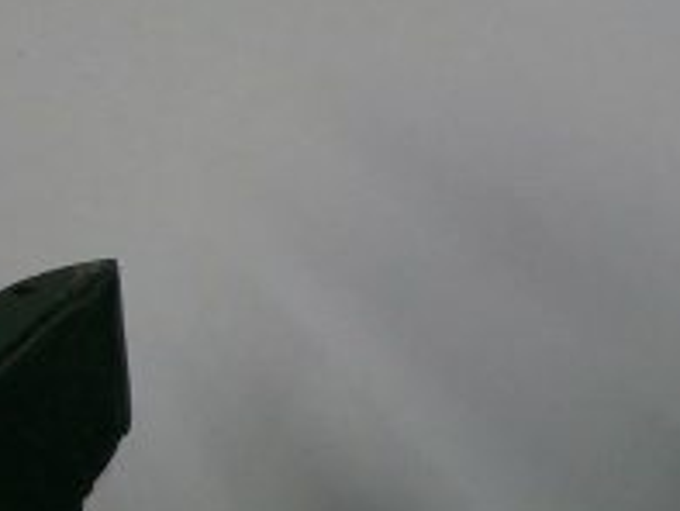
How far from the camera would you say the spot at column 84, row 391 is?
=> 8.1 cm
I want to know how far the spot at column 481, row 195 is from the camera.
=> 14.6 cm
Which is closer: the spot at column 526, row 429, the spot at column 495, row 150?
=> the spot at column 526, row 429
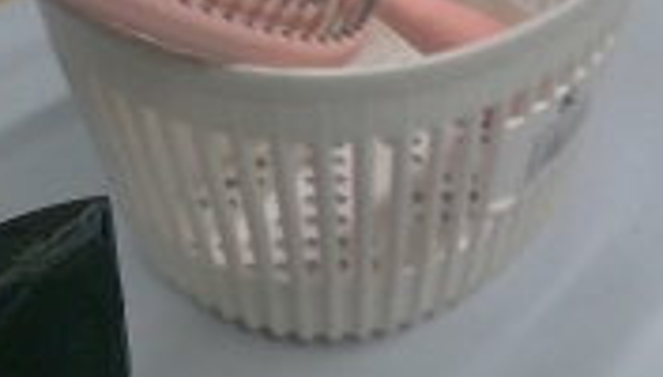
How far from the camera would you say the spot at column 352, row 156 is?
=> 17.1 cm
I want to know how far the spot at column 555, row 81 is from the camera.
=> 18.2 cm
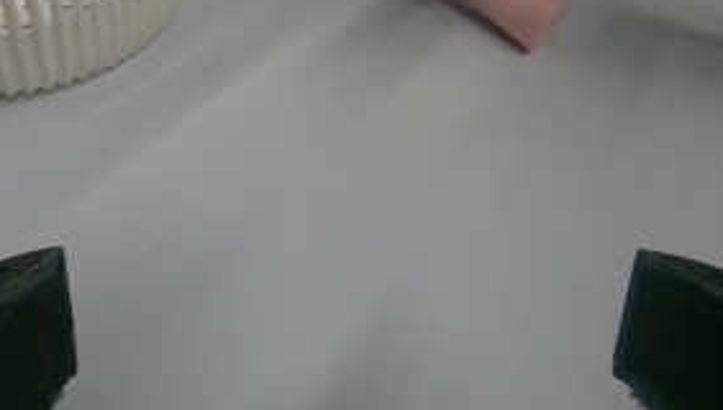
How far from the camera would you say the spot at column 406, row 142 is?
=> 25.4 cm
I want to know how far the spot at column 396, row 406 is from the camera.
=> 16.8 cm
